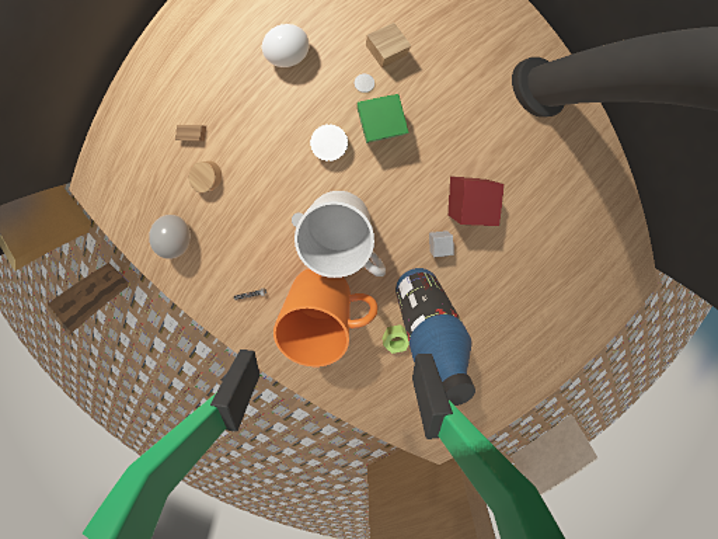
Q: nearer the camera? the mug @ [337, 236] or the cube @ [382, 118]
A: the cube
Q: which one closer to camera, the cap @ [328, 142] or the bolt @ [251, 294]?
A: the cap
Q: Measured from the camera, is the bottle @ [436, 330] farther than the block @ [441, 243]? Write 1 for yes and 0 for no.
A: 0
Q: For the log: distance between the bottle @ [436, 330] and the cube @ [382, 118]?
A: about 22.9 centimeters
